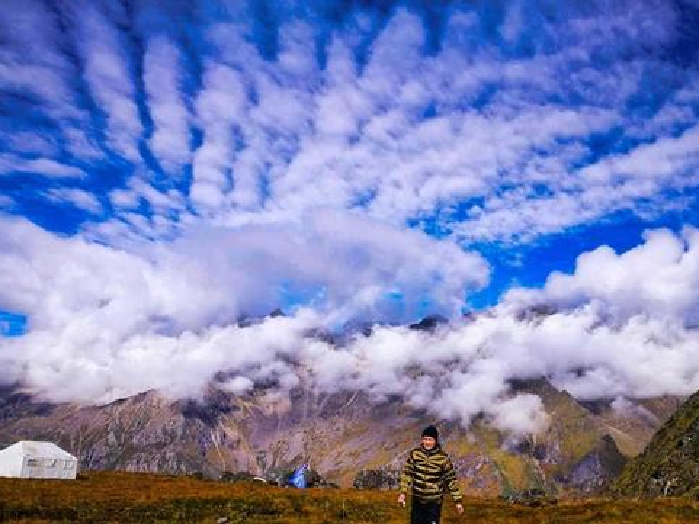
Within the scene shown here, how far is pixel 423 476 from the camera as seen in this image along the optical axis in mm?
20530

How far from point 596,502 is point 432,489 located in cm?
3271

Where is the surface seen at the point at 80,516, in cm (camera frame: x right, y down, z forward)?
(-1574, 1498, 3731)

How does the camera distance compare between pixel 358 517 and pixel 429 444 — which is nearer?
pixel 429 444

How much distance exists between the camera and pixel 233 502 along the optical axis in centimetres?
4497

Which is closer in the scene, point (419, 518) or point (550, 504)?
point (419, 518)

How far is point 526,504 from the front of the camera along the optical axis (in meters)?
54.9

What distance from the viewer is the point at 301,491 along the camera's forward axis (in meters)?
63.6

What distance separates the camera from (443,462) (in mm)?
20474

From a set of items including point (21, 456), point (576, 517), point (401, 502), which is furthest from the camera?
point (21, 456)

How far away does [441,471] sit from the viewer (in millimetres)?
20475

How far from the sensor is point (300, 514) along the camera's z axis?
40491 millimetres

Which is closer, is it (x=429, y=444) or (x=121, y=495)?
(x=429, y=444)

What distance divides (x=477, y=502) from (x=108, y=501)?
3030 cm

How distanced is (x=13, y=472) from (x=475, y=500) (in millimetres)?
55276

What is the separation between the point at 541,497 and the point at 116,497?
4259cm

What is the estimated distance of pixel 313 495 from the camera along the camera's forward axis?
54860mm

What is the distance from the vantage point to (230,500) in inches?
1855

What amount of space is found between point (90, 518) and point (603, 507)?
32.7 m

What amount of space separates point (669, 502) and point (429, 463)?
103 ft

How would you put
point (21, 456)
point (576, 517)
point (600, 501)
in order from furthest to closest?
1. point (21, 456)
2. point (600, 501)
3. point (576, 517)

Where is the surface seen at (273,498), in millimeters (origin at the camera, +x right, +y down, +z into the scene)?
(-5852, 18508, 49248)

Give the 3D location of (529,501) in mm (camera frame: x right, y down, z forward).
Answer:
(16871, 22530, 58861)
